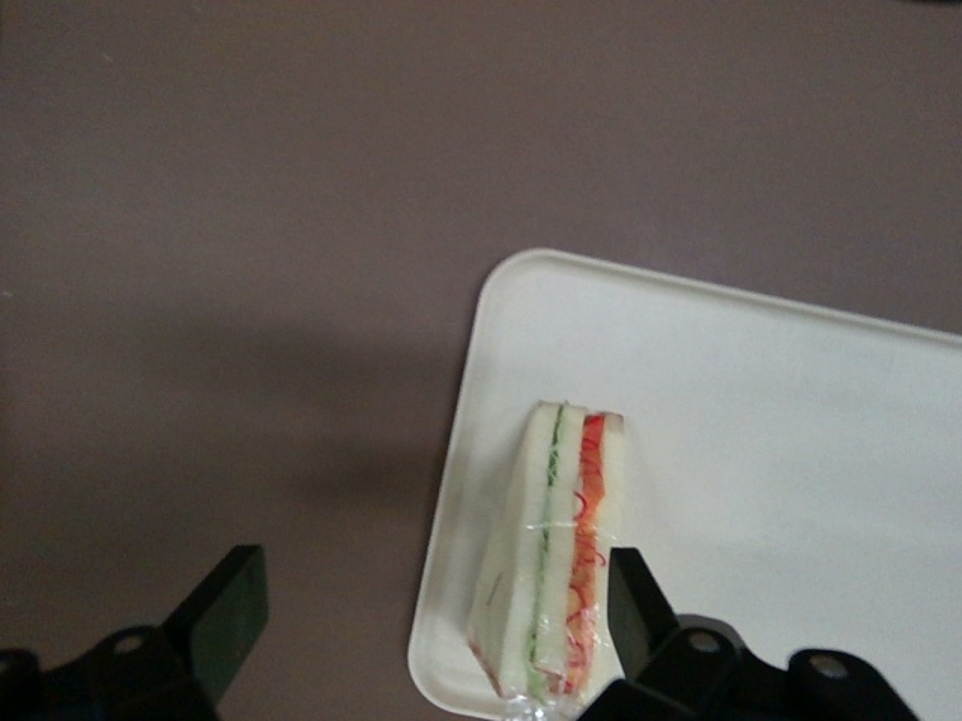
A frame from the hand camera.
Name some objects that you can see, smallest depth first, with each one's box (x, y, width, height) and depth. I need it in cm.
wrapped sandwich: [467, 403, 157, 298]; 24.4 cm
white tray: [409, 251, 553, 470]; 32.8 cm

